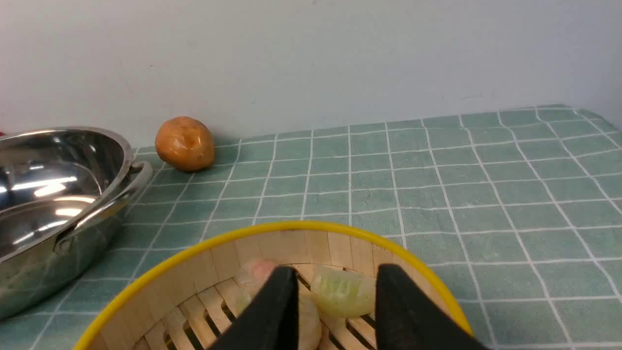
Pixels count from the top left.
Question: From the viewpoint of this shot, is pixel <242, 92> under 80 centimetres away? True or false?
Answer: True.

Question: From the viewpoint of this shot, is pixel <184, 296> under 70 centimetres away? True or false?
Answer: True.

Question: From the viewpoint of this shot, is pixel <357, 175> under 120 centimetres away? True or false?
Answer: True.

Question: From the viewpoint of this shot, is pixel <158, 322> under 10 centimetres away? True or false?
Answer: False.

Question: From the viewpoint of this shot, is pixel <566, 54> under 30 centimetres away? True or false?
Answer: False.

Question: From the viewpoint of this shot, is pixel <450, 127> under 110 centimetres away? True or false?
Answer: True.

